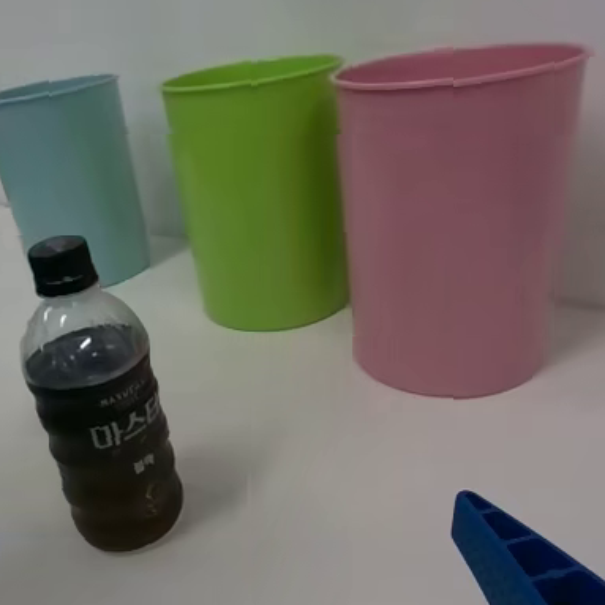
to get centred horizontally in the frame, the bottle needs to go right.
Horizontal move in the image needed to bring the pink bin located at (454, 218) to the bottle: left.
the on-screen vertical direction for getting the bottle to the pink bin located at (454, 218) is up
